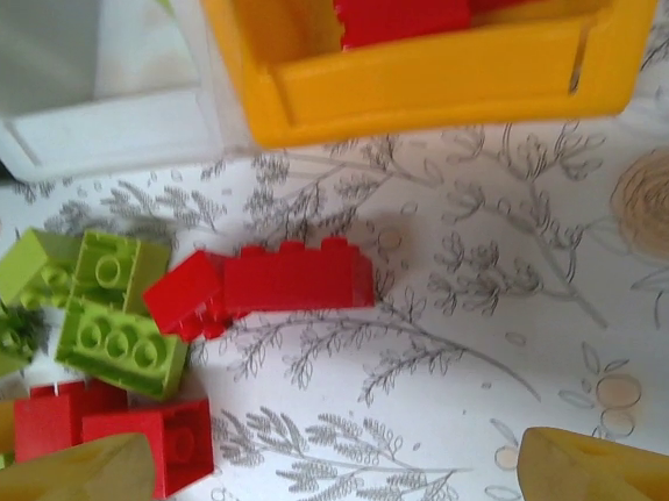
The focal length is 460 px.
Input: Which direction, right or left, would you tug the green lego at 119,348 to get it farther from the middle of the image?
Output: left
Input: To push the green lego at 119,348 off the nearer of the photo's left and right edges, which side of it do I poke, left or right?
Output: right
Input: Which side of the image centre has room free of the white container at 75,87, right or left?
Output: right
